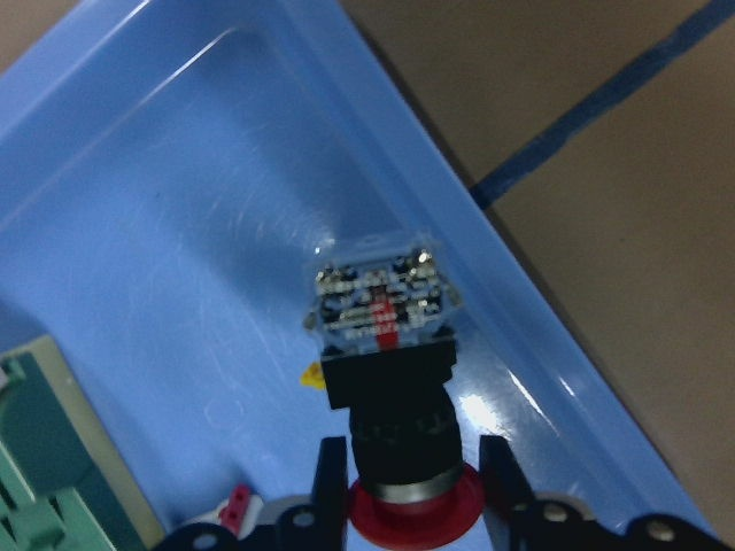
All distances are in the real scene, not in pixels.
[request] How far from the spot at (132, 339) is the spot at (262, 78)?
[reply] About 11.6 cm
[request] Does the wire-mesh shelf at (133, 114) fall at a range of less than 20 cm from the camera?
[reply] Can't see any wire-mesh shelf
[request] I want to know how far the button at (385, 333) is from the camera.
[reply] About 12.0 cm
